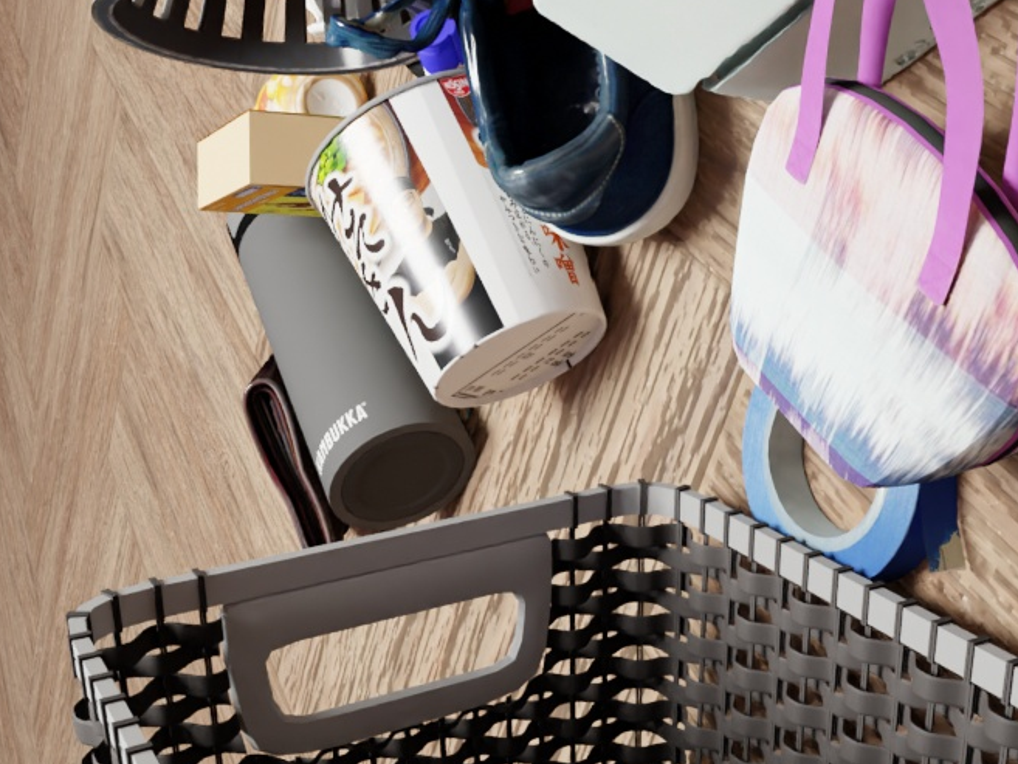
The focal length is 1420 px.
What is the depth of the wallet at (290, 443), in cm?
86.3
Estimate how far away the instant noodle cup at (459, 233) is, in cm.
67.0
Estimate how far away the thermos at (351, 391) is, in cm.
83.7
